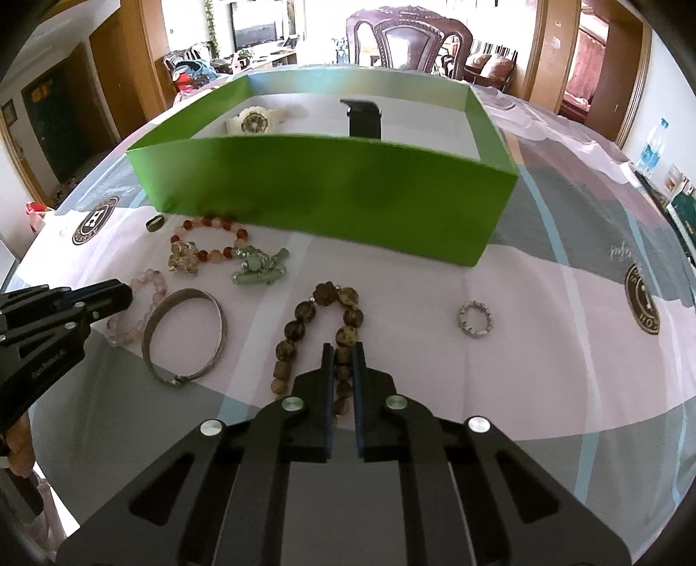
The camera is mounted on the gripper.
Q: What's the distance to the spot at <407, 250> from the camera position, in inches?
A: 6.5 inches
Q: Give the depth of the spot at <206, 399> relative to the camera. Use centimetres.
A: 11.8 centimetres
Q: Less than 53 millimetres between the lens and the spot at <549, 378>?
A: no
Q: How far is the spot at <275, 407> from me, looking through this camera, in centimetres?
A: 7.7 centimetres
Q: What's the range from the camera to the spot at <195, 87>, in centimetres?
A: 195.7 centimetres
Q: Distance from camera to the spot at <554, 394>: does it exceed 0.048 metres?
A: yes
